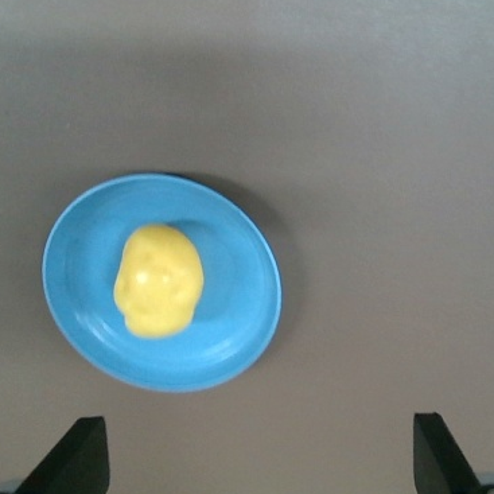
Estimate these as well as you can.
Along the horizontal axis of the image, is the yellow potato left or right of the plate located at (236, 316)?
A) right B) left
B)
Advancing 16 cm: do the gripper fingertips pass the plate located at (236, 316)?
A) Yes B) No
B)
